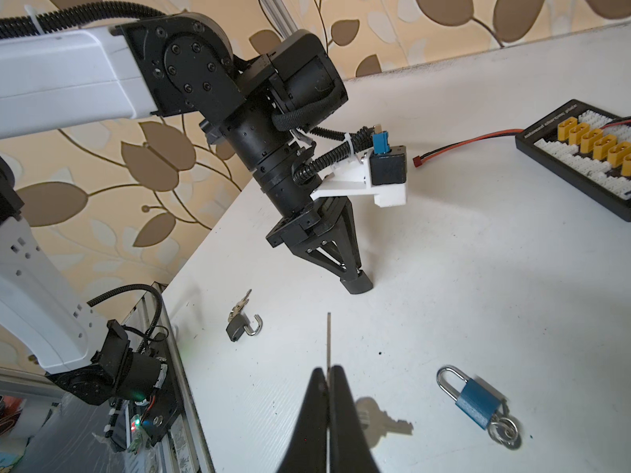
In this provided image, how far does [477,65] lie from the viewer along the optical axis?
433mm

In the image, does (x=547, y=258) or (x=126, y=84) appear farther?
(x=547, y=258)

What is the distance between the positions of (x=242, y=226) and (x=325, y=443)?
0.582 metres

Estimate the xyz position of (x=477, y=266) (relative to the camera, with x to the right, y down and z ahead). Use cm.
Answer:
(16.9, 2.9, 26.7)

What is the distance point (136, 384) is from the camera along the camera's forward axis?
1.423 ft

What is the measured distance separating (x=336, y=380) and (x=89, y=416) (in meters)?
0.723

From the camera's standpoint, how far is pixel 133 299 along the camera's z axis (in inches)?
28.60

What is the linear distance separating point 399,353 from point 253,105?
26.7cm

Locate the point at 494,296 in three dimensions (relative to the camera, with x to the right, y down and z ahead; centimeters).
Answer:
(17.1, 5.3, 24.4)

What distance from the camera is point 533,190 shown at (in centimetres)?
27.2

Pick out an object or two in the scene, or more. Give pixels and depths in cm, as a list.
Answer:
- key [328, 340]: 32.5 cm
- desk [473, 287]: 26.0 cm
- blue padlock [477, 403]: 7.2 cm

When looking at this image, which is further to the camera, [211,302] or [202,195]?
[202,195]

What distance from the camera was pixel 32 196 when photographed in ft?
1.854

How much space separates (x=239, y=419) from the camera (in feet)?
1.147

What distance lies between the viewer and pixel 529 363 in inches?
8.14

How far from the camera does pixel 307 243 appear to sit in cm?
27.6

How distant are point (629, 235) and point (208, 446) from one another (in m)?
0.499
